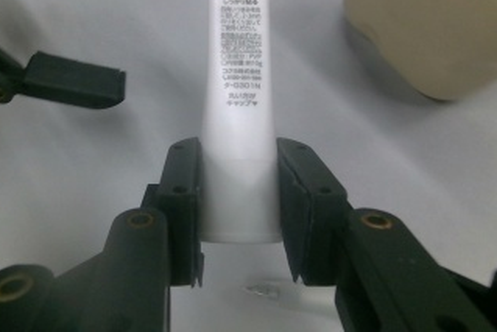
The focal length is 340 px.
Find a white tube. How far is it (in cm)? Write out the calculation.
Location: (237, 139)
Endpoints: (206, 100), (270, 100)
Size in the image = 270 - 206 = 64 px
True size ~ 1.6 cm
Distance from the camera = focal length * true size / size in the image = 340 * 1.6 / 64 = 8.5 cm
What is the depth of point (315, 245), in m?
0.07
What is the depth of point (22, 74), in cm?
13.4
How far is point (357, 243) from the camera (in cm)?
6.1
